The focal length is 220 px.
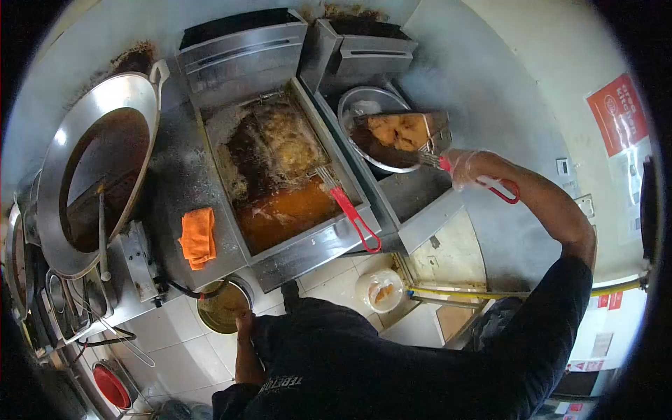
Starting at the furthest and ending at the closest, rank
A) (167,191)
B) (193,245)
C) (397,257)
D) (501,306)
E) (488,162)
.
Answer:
(397,257)
(501,306)
(167,191)
(193,245)
(488,162)

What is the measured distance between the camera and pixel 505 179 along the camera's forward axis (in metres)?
0.26

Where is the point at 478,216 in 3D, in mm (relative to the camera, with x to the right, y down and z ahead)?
(722, 20, 857)

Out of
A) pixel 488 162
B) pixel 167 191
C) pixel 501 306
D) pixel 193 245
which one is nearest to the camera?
pixel 488 162

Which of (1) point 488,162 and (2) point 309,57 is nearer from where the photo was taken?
(1) point 488,162

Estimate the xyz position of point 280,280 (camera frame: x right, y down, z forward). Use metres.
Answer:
(-0.129, 0.185, 0.551)

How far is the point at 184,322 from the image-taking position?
42.33 inches

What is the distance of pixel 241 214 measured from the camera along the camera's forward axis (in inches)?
24.30

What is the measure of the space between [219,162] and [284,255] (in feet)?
1.21

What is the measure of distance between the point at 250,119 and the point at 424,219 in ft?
2.29

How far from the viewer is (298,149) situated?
2.300ft

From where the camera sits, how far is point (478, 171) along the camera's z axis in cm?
29.2

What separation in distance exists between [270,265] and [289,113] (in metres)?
0.53

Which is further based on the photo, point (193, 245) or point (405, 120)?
point (405, 120)

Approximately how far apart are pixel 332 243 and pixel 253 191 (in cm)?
29.0

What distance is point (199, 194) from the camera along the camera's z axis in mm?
608

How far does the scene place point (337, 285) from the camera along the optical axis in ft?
4.70

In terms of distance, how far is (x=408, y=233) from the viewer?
0.66m

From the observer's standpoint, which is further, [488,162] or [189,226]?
[189,226]

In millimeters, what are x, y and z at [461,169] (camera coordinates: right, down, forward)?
(232, -74, 320)

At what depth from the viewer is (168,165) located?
60.2 cm

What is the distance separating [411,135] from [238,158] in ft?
1.85

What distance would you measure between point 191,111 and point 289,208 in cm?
53.3
